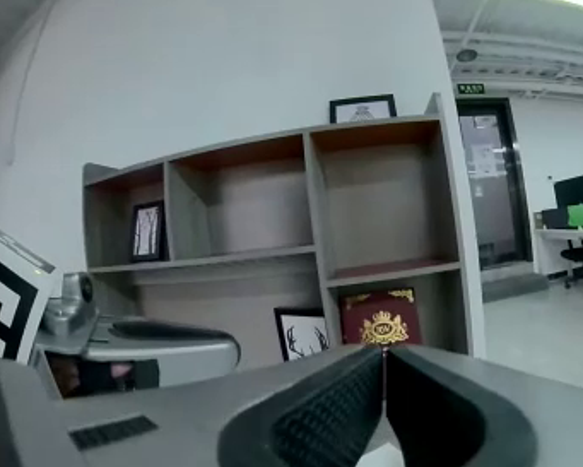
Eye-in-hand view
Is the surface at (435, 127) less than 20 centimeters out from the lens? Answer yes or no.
no
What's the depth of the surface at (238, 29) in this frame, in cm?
65.2
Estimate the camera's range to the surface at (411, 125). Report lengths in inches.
16.5
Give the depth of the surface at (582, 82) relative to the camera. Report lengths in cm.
169.4
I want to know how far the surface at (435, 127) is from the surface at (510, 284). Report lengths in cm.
313.8
